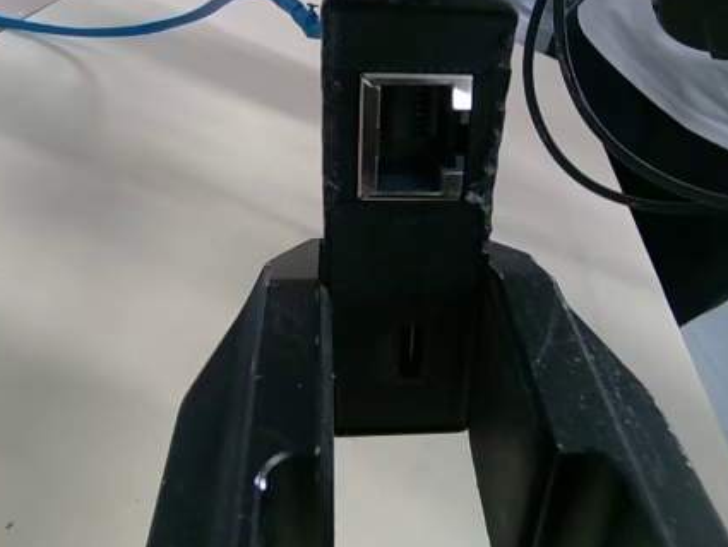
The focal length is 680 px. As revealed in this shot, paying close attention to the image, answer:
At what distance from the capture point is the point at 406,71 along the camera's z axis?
7.6cm

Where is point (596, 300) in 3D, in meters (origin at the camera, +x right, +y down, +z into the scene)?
(0.122, 0.014, 0.362)

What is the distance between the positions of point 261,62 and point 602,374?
0.386 meters

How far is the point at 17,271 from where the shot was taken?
224mm

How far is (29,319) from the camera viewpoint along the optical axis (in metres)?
0.212

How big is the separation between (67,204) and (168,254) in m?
0.045

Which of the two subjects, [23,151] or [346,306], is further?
[23,151]

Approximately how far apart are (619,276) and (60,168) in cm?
29.7

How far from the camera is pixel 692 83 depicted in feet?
2.340

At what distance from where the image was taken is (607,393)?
67mm

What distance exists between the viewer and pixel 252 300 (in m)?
0.077

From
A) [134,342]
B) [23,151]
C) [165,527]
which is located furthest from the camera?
[23,151]

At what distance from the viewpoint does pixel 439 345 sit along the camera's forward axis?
8.6 cm

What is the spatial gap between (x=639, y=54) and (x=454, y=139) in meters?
0.752

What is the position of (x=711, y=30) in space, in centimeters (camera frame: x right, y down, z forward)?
(14.7, -10.3, 28.3)

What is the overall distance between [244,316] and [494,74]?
0.130 ft

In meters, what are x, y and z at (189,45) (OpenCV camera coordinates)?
(-0.106, -0.139, 0.399)

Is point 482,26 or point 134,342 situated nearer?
point 482,26

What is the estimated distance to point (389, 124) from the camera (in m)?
0.078

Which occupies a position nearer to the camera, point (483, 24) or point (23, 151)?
point (483, 24)

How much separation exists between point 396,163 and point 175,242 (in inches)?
7.99

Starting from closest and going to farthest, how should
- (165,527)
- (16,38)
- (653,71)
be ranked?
(165,527) < (16,38) < (653,71)

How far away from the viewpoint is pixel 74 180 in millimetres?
270
